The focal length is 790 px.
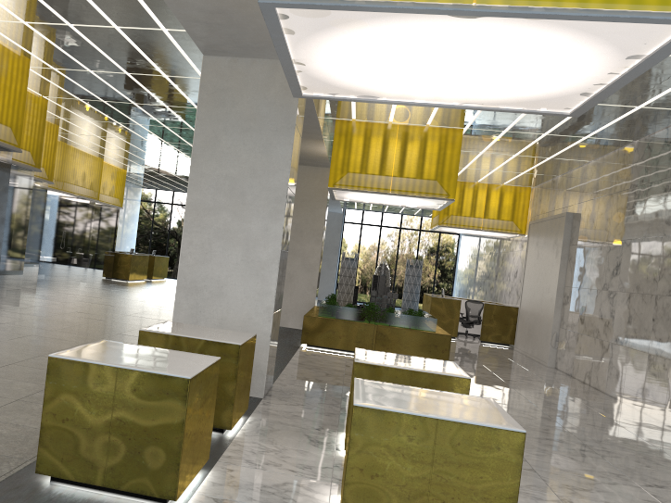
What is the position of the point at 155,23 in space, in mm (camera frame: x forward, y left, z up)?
(12937, 2966, 3823)

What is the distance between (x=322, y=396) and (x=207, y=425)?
603 cm

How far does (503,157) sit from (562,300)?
449 cm

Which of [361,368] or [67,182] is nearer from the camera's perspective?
[361,368]

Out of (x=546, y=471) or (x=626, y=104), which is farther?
(x=626, y=104)

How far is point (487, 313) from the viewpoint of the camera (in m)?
30.9

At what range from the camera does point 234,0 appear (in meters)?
9.83

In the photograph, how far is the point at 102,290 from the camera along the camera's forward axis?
32.1 m

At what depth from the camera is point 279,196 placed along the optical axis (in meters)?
12.6

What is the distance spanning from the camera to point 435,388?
9.44 meters

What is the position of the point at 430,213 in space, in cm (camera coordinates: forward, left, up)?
(4881, -535, 223)

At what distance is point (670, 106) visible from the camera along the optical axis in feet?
53.8

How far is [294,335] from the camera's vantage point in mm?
23774

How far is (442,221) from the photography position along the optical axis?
31259 mm

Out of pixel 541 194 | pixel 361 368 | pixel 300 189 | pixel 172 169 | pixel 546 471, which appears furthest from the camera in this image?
pixel 172 169

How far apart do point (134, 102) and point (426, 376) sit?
13.7m

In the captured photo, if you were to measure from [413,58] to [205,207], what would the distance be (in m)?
6.01

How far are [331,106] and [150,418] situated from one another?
43.9 ft

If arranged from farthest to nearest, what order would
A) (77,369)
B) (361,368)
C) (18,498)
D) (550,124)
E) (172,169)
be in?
(172,169) > (550,124) > (361,368) > (77,369) > (18,498)

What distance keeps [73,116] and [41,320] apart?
25.7ft

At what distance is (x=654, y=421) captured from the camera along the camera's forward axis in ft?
54.9

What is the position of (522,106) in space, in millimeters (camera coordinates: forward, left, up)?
(9052, -1925, 1547)

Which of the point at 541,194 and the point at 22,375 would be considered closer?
the point at 22,375
